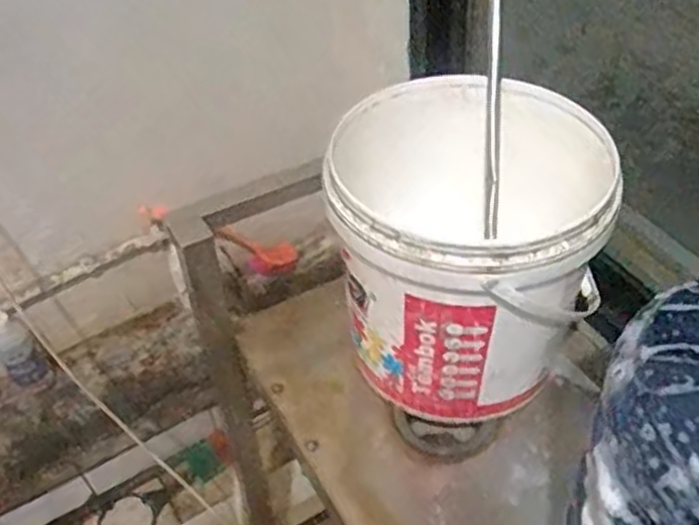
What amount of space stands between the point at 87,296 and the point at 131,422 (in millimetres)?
325

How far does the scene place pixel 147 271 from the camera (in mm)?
1332

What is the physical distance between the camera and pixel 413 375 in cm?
83.4

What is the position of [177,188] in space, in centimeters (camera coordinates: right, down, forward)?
(-30.3, -13.0, 129.5)

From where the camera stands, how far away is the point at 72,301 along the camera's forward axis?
128.0 cm

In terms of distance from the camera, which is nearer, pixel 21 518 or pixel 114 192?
pixel 114 192

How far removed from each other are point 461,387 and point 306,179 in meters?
0.320

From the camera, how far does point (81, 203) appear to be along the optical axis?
1194 millimetres

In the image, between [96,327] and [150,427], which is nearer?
[96,327]

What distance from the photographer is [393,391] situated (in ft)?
2.897

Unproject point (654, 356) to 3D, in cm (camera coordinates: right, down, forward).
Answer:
(21.0, 6.5, 50.6)

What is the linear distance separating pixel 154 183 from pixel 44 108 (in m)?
0.223

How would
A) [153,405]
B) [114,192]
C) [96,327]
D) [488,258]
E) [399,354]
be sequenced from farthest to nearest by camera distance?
[153,405] > [96,327] > [114,192] > [399,354] > [488,258]

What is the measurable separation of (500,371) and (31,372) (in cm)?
85.1

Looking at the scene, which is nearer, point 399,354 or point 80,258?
point 399,354

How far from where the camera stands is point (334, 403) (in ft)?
3.007

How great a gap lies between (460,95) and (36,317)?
0.816m

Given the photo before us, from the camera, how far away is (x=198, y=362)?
4.924ft

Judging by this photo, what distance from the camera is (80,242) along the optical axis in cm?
122.3

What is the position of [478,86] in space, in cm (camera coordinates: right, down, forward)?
(15.7, -21.4, 89.3)

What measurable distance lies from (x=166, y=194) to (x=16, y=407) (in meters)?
0.461

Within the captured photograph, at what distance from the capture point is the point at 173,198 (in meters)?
1.293

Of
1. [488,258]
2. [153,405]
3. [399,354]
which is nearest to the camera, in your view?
[488,258]
